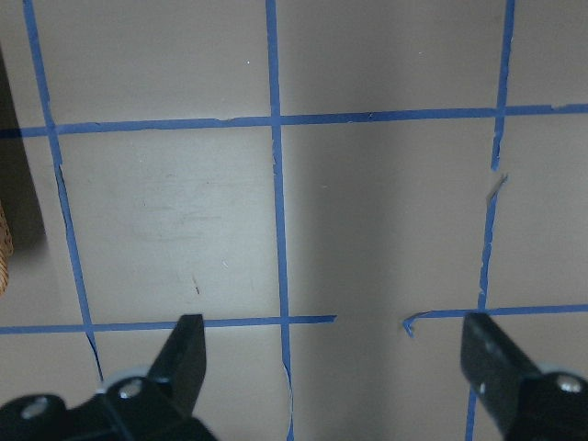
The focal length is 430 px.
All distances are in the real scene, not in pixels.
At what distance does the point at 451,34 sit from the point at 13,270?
1.804 ft

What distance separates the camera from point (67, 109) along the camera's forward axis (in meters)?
0.447

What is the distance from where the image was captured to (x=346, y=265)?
0.494m

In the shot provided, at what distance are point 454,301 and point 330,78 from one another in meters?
0.294

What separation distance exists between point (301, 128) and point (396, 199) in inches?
5.17

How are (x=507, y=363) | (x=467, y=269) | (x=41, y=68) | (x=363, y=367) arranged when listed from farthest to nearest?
(x=363, y=367) > (x=467, y=269) > (x=41, y=68) > (x=507, y=363)

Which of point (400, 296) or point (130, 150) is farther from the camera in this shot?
point (400, 296)

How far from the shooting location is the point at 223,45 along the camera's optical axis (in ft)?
1.421

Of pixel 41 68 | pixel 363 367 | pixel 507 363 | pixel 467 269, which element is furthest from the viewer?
pixel 363 367

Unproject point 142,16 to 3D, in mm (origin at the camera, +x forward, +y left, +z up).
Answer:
(425, 154, 205)

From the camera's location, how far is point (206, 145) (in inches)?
18.05

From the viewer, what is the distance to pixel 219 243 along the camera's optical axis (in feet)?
1.598

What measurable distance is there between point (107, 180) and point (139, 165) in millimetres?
40

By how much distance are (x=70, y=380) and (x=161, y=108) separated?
0.359m

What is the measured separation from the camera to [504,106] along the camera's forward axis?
0.451m

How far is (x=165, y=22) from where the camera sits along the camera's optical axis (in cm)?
42.7

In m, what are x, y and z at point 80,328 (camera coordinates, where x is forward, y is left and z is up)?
(0.514, 0.261, -0.128)

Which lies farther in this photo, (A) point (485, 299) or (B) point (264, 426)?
(B) point (264, 426)

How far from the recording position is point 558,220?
481mm

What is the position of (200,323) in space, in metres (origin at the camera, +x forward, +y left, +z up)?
(0.133, 0.030, -0.032)

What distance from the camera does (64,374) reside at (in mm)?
531

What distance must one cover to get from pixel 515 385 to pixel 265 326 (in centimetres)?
43.0
